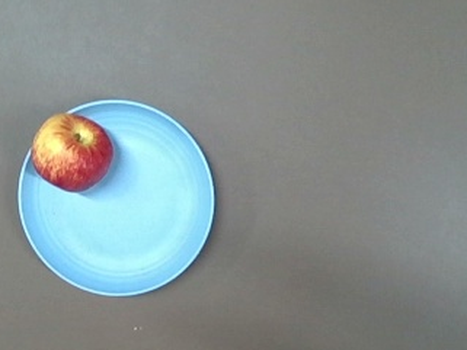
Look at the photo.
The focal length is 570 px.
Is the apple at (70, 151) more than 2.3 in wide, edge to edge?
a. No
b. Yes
b
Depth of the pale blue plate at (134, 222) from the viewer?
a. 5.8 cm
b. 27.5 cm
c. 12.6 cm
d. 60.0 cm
d
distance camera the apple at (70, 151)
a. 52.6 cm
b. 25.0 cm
a
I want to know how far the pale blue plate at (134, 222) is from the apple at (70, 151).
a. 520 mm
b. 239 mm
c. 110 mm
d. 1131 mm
c
